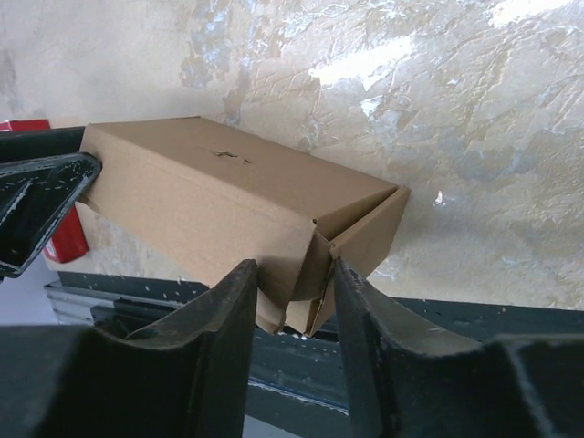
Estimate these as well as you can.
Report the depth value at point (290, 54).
8.9 inches
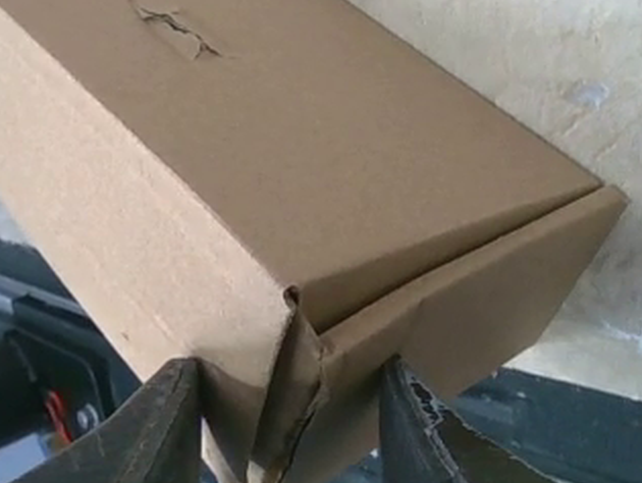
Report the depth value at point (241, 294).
4.9 inches
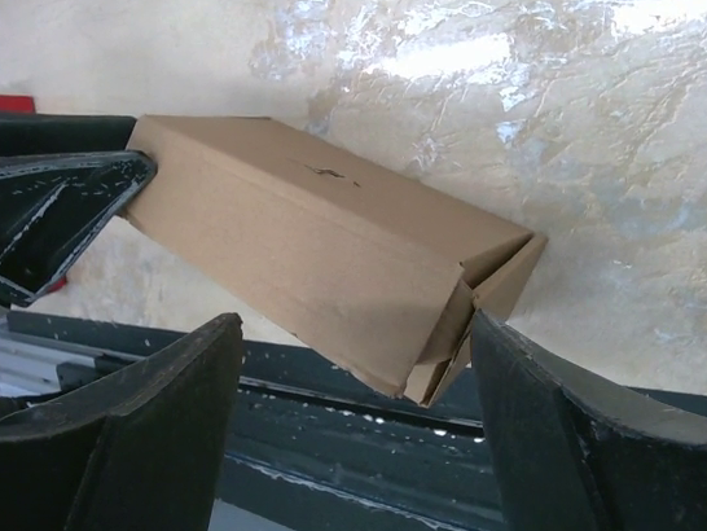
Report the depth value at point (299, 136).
11.4 inches
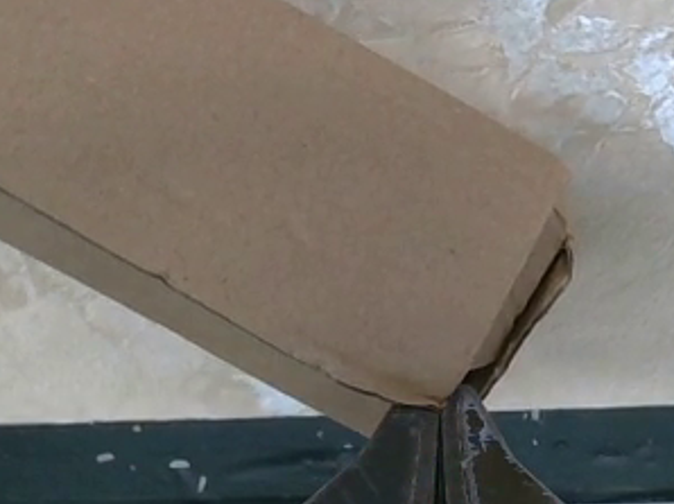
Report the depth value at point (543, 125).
9.1 inches
